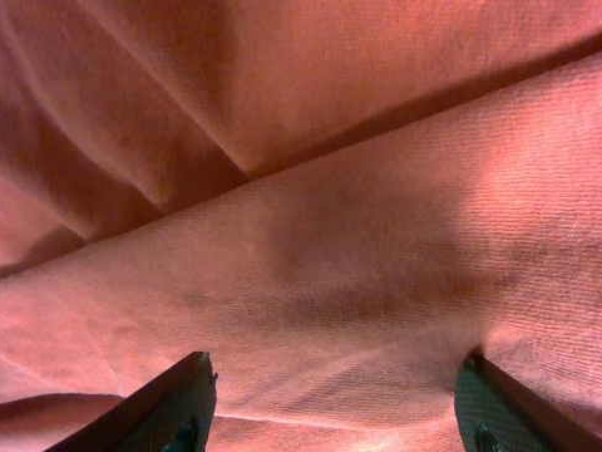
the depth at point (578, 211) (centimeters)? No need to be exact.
Approximately 8cm.
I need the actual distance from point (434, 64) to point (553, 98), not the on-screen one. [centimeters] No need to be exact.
About 2cm.
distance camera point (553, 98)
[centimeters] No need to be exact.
Looks like 7cm.
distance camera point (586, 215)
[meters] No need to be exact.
0.08m, roughly.
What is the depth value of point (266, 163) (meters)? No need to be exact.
About 0.10m from the camera.
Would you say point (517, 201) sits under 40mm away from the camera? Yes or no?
No.
